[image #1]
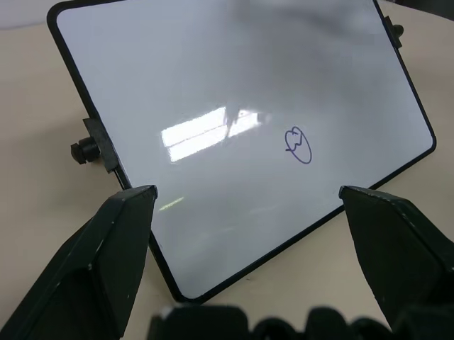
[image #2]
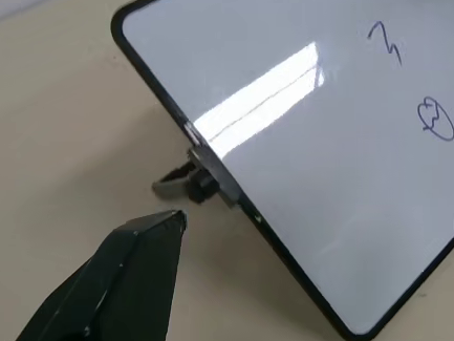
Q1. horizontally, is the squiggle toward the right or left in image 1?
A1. right

